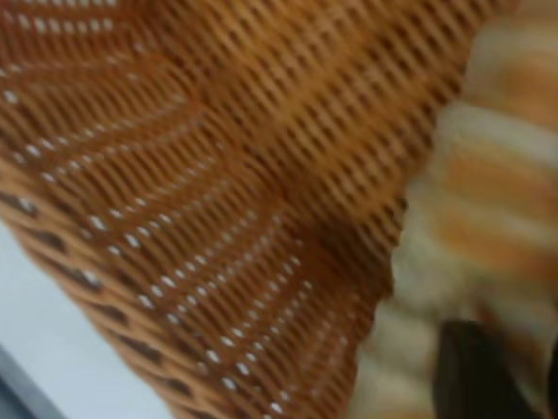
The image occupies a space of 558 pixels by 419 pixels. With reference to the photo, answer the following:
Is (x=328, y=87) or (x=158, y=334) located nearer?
(x=158, y=334)

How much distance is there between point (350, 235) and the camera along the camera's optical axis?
218 millimetres

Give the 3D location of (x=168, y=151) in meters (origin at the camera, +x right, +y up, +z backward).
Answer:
(-0.036, 0.019, -0.191)

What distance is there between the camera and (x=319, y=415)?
0.578 feet

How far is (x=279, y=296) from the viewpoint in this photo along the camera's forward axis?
0.194 m

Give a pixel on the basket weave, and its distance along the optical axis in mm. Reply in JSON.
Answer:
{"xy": [173, 176], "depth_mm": 187}

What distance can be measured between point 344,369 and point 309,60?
0.108 m

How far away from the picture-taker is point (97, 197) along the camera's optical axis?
0.523 feet

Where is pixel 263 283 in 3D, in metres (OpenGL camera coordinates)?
(-0.005, -0.025, -0.191)

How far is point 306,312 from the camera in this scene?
200 millimetres

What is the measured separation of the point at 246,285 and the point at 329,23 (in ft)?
0.311

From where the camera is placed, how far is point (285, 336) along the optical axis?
0.609 feet

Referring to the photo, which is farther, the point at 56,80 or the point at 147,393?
the point at 147,393

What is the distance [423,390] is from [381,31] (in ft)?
0.408

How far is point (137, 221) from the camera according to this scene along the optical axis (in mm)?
166

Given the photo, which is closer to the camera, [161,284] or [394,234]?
[161,284]

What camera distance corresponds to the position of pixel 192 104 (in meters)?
0.212

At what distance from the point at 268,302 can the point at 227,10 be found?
0.103 metres

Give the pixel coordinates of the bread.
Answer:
(515,176)
